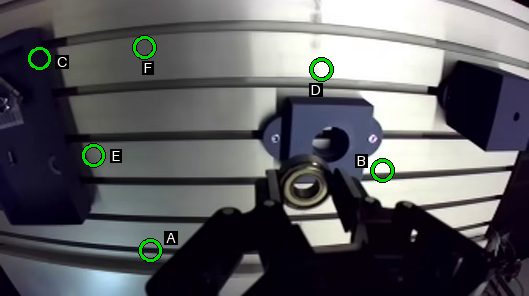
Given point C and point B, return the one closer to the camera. point C
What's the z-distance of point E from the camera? 28.3cm
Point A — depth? 34.5cm
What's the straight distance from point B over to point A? 28.8cm
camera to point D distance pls 25.7cm
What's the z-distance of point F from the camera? 24.1cm
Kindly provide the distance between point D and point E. 24.1cm
